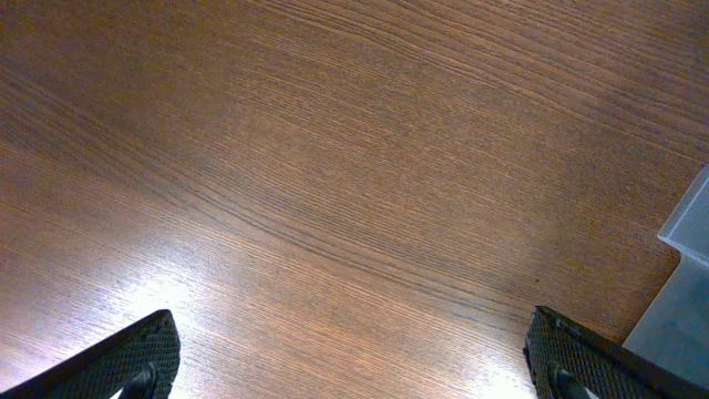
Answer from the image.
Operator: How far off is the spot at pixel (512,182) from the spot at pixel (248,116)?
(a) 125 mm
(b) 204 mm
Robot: (b) 204 mm
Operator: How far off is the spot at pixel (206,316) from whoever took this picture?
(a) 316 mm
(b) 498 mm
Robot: (a) 316 mm
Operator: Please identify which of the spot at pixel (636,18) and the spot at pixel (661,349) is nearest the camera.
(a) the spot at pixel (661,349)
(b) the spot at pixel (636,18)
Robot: (b) the spot at pixel (636,18)
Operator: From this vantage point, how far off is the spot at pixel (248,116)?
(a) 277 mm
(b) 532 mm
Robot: (a) 277 mm
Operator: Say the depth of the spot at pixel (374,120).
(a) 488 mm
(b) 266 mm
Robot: (b) 266 mm
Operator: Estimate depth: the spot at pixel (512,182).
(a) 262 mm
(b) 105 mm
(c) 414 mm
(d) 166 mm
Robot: (a) 262 mm
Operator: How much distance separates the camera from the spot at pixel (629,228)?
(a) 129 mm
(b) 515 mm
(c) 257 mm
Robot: (c) 257 mm
